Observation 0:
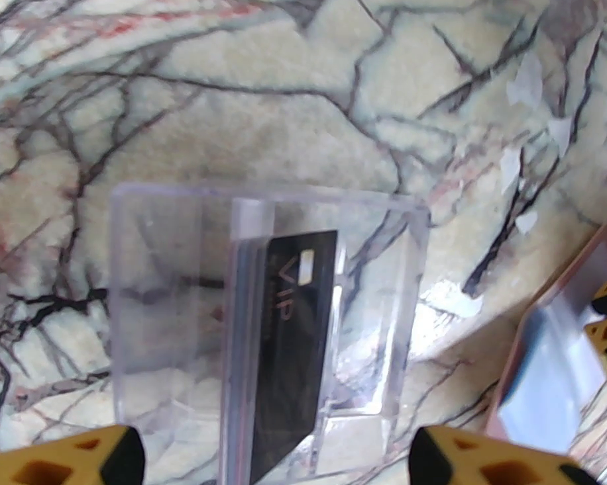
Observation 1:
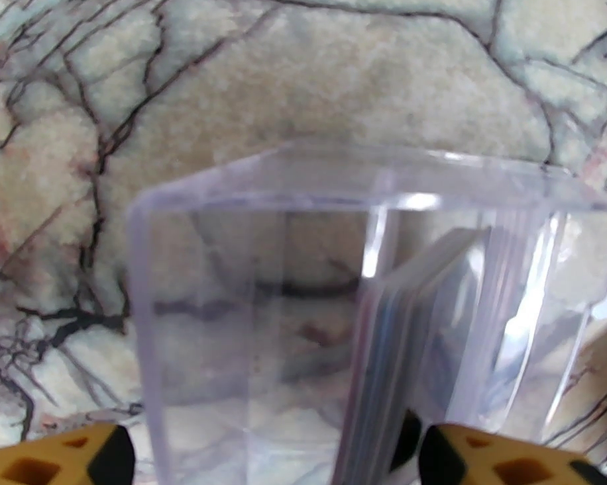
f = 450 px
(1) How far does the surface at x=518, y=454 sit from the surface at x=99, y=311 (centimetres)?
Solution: 12.0 cm.
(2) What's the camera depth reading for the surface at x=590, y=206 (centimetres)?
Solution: 12.3 cm.
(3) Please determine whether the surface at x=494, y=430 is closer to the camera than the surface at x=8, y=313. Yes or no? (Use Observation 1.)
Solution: No.
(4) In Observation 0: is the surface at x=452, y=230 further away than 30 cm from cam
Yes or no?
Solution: No.
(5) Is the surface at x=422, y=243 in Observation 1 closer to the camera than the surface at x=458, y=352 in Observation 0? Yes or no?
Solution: Yes.
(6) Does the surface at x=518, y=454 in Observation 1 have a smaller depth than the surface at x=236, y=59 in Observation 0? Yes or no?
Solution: Yes.
